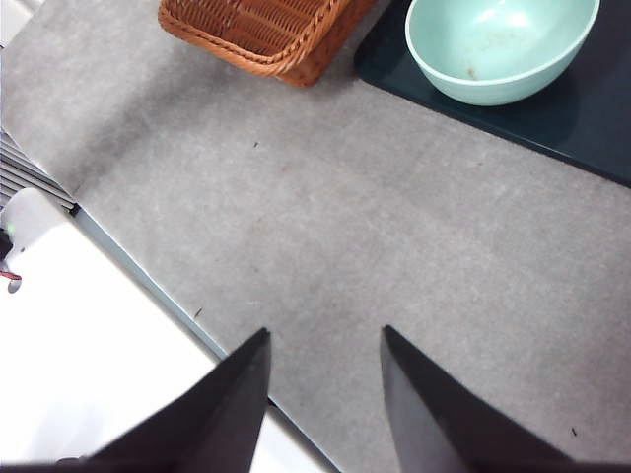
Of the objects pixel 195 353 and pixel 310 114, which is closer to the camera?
pixel 195 353

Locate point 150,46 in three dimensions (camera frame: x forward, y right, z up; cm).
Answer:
(51.8, -20.1, 21.9)

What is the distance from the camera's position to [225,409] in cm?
8.3

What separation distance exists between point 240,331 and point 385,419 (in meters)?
0.128

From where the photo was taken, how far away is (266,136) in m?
0.407

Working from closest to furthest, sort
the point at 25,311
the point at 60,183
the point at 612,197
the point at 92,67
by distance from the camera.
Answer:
the point at 612,197 → the point at 25,311 → the point at 60,183 → the point at 92,67

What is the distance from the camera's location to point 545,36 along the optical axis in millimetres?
327

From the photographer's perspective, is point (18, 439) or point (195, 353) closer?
point (195, 353)

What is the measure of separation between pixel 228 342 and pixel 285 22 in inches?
12.10

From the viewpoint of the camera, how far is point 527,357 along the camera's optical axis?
0.271 metres

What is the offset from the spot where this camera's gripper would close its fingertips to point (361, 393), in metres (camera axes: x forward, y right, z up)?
(0.175, 0.024, -0.077)

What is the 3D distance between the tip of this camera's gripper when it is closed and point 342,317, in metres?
0.200

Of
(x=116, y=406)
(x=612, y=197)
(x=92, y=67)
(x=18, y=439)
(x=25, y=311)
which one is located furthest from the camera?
(x=92, y=67)

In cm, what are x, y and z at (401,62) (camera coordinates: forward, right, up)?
(37.7, 6.6, 14.6)

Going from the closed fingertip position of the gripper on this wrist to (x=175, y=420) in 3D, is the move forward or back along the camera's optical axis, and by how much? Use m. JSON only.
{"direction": "back", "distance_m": 0.046}

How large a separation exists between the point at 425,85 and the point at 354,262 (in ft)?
0.514

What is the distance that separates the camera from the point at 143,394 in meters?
0.357

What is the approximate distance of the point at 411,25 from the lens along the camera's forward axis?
0.316m

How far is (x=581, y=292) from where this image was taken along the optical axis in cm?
27.3

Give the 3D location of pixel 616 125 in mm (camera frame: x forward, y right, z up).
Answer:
(295, 194, 73)

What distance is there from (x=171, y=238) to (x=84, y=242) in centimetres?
10.6

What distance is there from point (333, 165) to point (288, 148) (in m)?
0.049

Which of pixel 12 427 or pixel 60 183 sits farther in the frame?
pixel 60 183

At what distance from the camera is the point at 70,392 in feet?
1.256

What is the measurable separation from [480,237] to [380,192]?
8.3cm

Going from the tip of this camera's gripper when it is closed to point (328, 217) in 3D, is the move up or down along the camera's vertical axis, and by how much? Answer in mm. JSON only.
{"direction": "up", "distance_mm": 44}

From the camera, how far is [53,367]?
0.400m
